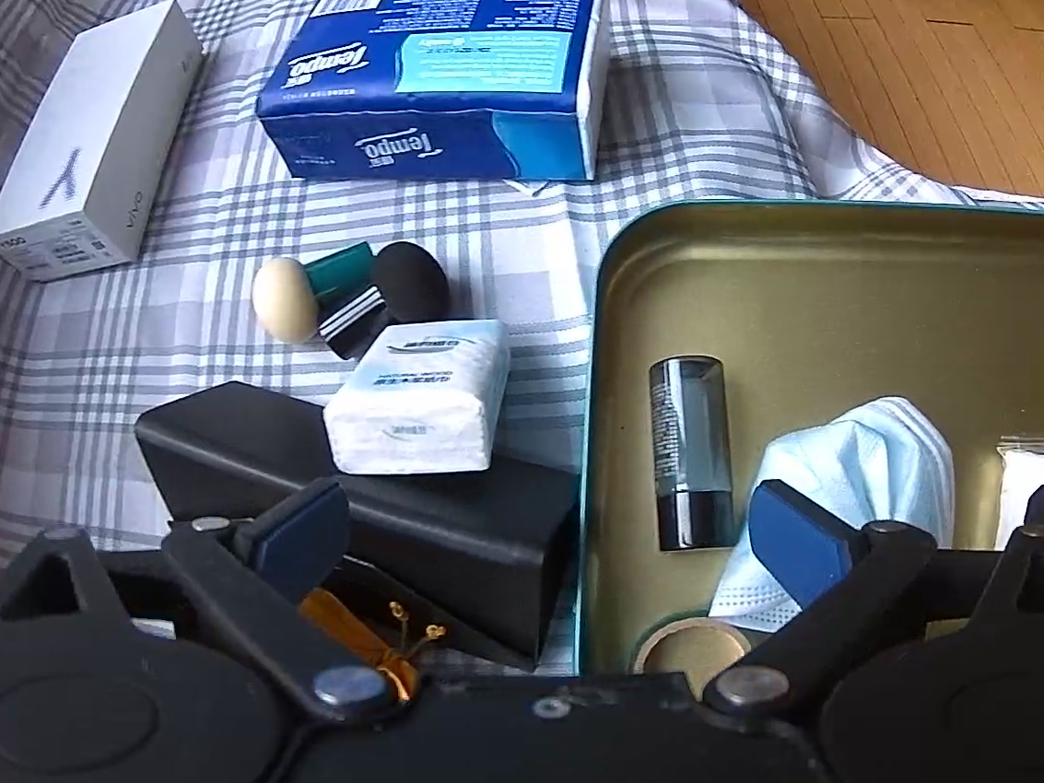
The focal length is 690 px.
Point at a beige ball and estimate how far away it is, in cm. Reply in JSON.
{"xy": [284, 300], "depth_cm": 27.4}
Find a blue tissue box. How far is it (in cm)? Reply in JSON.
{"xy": [463, 75], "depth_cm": 27.7}
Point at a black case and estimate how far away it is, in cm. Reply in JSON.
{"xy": [473, 546], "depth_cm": 19.4}
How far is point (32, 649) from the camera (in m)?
0.053
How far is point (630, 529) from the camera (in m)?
0.239
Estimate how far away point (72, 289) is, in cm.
33.5
